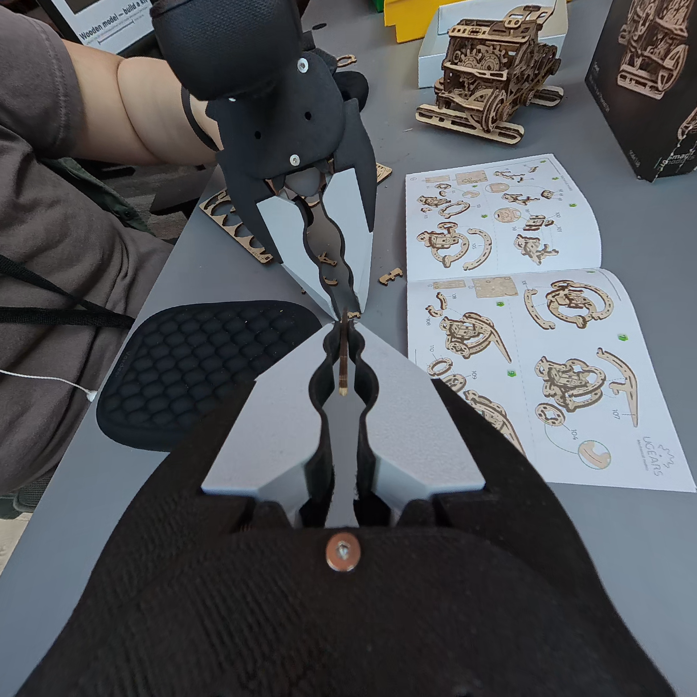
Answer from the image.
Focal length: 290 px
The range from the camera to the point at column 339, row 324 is 13.4 cm.
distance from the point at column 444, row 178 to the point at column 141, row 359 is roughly 33.3 cm
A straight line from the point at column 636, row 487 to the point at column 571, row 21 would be 62.1 cm long.
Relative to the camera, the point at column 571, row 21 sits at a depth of 41.5 cm.
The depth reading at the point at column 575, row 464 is 16.1 cm.
